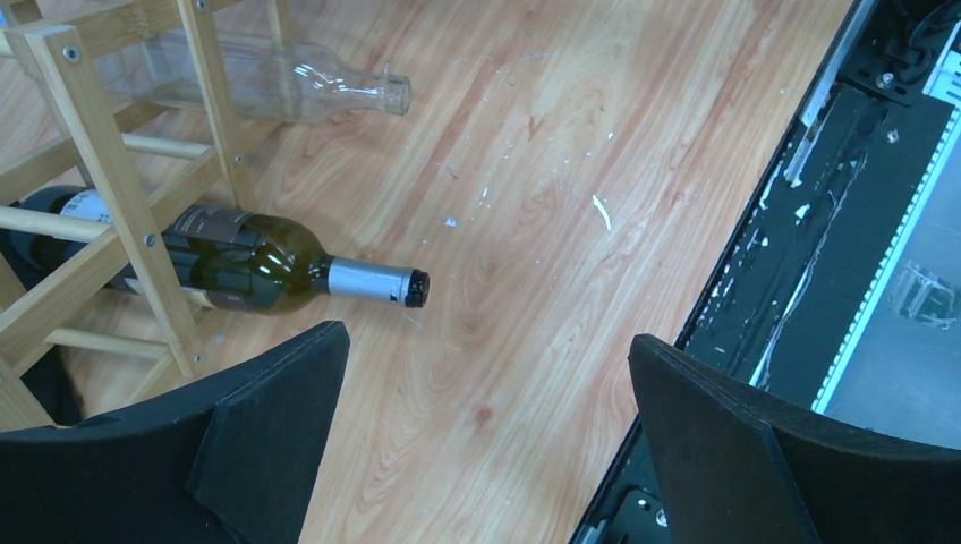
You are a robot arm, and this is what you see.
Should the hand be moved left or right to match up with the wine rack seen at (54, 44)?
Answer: Left, I think.
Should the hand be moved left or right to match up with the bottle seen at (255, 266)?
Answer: Left, I think.
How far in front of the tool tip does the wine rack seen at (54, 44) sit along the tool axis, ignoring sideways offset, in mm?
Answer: Close to 131 mm.
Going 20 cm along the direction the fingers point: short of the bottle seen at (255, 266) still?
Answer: nope
